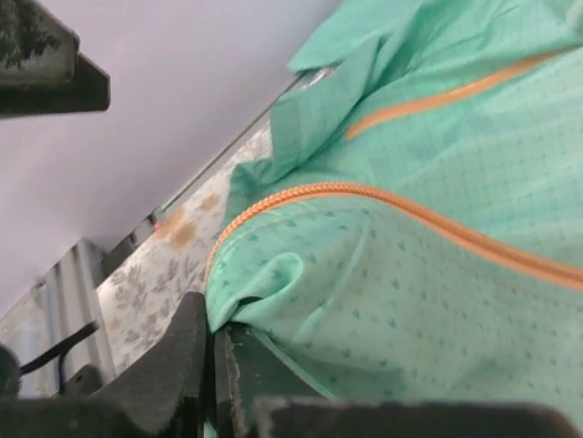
The distance between the camera and point <430, 9> comes out to 0.38 meters.
Relative to the camera, point <20, 95> sits at a depth of 0.19 meters.
The camera is separated from point <88, 54> by 0.51 meters.
The distance between the camera and point <388, 14> comes out to 0.49 meters.
